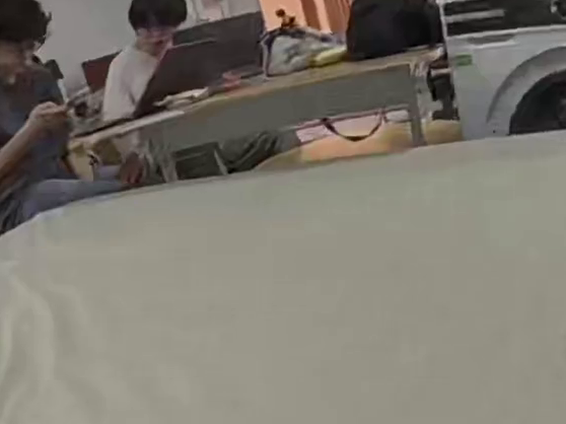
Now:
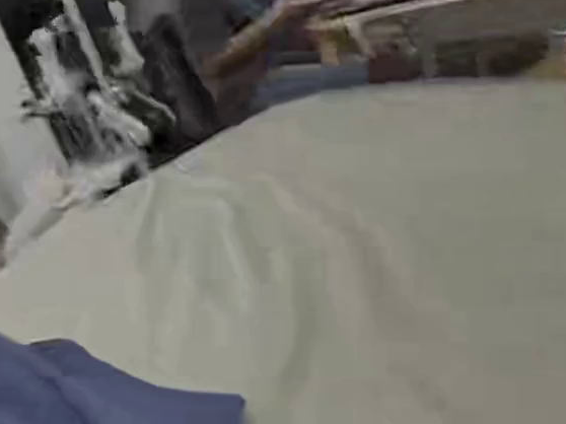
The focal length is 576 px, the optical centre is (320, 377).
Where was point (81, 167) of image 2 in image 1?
out of view
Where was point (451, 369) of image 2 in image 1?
[97, 371]
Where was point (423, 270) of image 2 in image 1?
[97, 321]
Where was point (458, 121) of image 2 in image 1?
[161, 217]
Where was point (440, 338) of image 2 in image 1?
[96, 357]
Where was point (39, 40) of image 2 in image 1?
out of view
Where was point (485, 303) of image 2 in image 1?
[127, 333]
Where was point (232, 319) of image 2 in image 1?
out of view
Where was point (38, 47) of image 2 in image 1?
out of view
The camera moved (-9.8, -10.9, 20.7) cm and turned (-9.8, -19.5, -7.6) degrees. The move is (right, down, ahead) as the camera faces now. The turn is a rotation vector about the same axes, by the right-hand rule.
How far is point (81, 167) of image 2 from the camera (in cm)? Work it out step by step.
In image 1: out of view, so can't triangulate
Depth ≈ 358.2 cm
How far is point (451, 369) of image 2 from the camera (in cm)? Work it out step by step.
In image 1: (97, 371)
Lens distortion: too large to triangulate
Depth ≈ 34.1 cm
